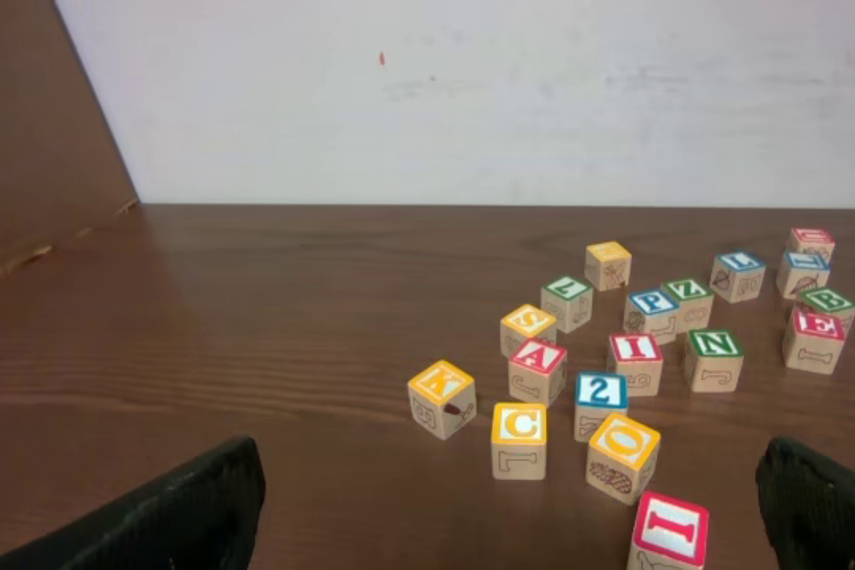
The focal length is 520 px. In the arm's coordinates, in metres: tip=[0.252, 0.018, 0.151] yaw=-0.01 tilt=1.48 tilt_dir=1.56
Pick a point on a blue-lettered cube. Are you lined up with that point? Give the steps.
Blue-lettered cube: pixel (602, 388)
Spot straight below the gripper: below the picture
Gap right in the picture ≈ 0.055 m
Gap up in the picture ≈ 0.165 m
Picture right, in the arm's axes = (cos(yaw), sin(yaw)) = (cos(-0.01), sin(-0.01)) = (1.000, -0.010)
Picture up, in the arm's axes = (-sin(yaw), cos(yaw)) = (0.010, 1.000)
Move = gap right × picture right + gap up × picture up = 0.055 × (1.000, -0.010) + 0.165 × (0.010, 1.000) = (0.057, 0.164) m
Goal = tip + move = (0.252, 0.018) + (0.057, 0.164) = (0.309, 0.182) m
Length of the move = √(0.057² + 0.164²) = 0.174 m
Lined up (within 0.02 m)? 0.174 ≥ 0.02, so no
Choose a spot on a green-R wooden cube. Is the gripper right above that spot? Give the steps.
Green-R wooden cube: pixel (824, 301)
Spot straight below the gripper: below the picture
Gap right in the picture ≈ 0.231 m
Gap up in the picture ≈ 0.251 m
Picture right, in the arm's axes = (cos(yaw), sin(yaw)) = (cos(-0.01), sin(-0.01)) = (1.000, -0.010)
Picture up, in the arm's axes = (-sin(yaw), cos(yaw)) = (0.010, 1.000)
Move = gap right × picture right + gap up × picture up = 0.231 × (1.000, -0.010) + 0.251 × (0.010, 1.000) = (0.234, 0.249) m
Goal = tip + move = (0.252, 0.018) + (0.234, 0.249) = (0.486, 0.267) m
Length of the move = √(0.234² + 0.249²) = 0.342 m
Lined up (within 0.02 m)? 0.342 ≥ 0.02, so no
